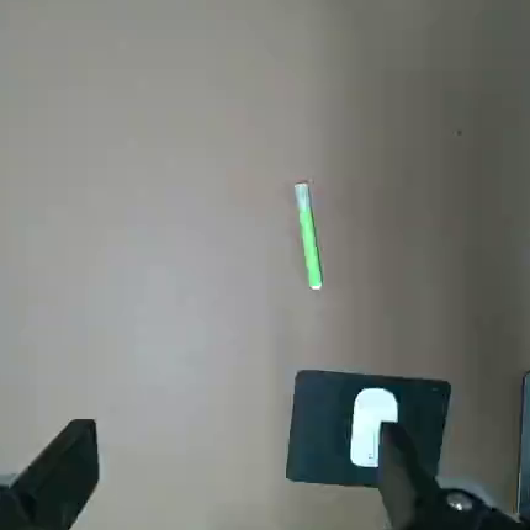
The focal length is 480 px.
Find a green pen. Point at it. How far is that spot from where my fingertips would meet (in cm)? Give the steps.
Where the fingertips would meet: pixel (241, 428), depth ≈ 15.6 cm
Green pen: pixel (302, 189), depth ≈ 59.2 cm
Forward = object depth − fingertip depth = 59.2 − 15.6 = 43.6 cm
Right of the fingertips ≈ 5.2 cm
Down from the fingertips ≈ -15.4 cm
Distance = √(forward² + right² + down²) = √(43.6² + 5.2² + (-15.4)²) = 46.5 cm
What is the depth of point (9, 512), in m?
0.092
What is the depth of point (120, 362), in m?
0.632
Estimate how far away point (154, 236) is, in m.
0.605
